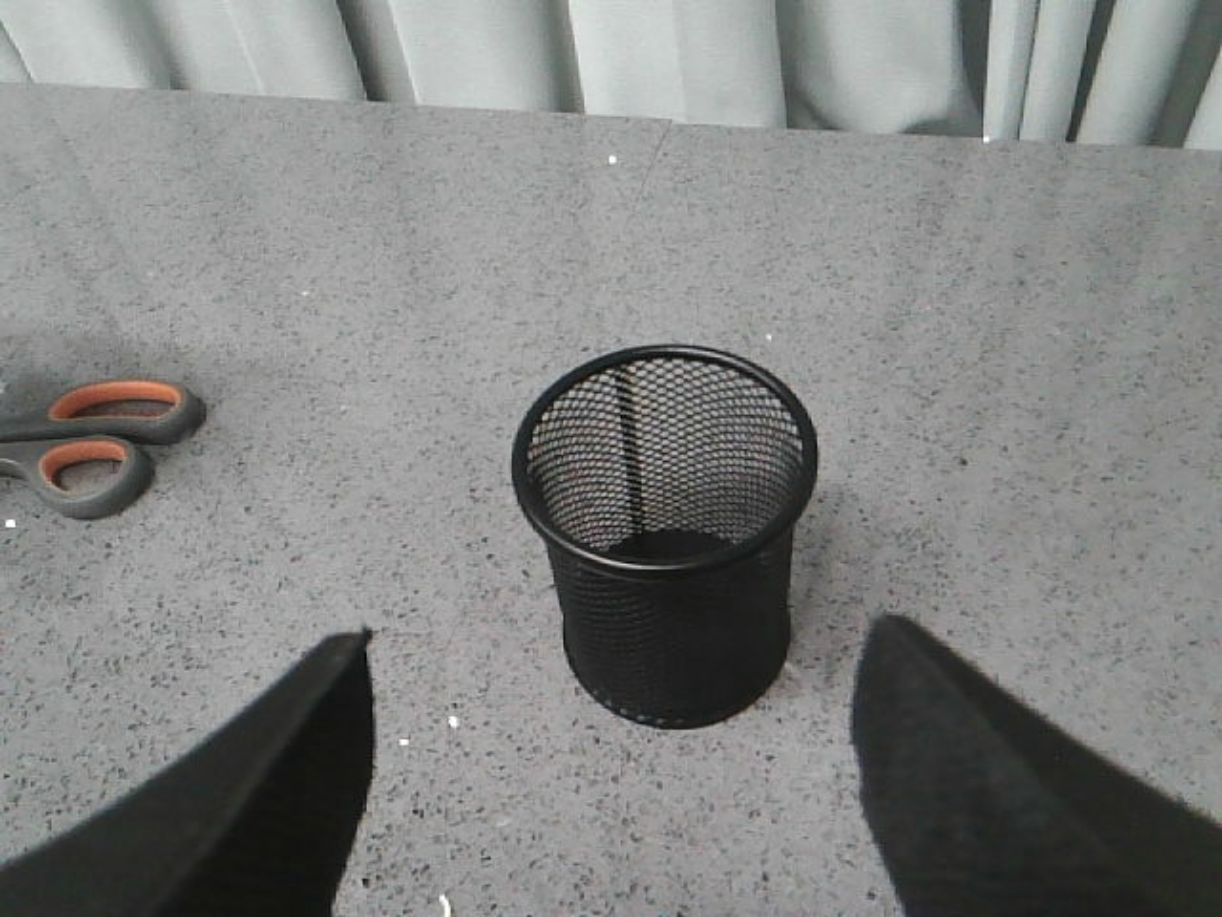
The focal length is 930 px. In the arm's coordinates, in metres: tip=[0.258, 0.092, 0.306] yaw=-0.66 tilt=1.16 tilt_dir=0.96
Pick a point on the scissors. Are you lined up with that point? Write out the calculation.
Scissors: at (79, 430)
Spot straight below the gripper: below the picture
Offset right in the picture ≈ -0.257 m
Offset up in the picture ≈ 0.246 m
Picture right, in the arm's axes = (cos(yaw), sin(yaw)) = (cos(-0.66), sin(-0.66)) = (0.790, -0.613)
Picture up, in the arm's axes = (-sin(yaw), cos(yaw)) = (0.613, 0.790)
Move = offset right × picture right + offset up × picture up = -0.257 × (0.790, -0.613) + 0.246 × (0.613, 0.790) = (-0.052, 0.352) m
New position = tip + move = (0.258, 0.092) + (-0.052, 0.352) = (0.206, 0.444) m
Length of the move = √((-0.052)² + 0.352²) = 0.356 m
Lined up (within 0.02 m)? 0.356 ≥ 0.02, so no
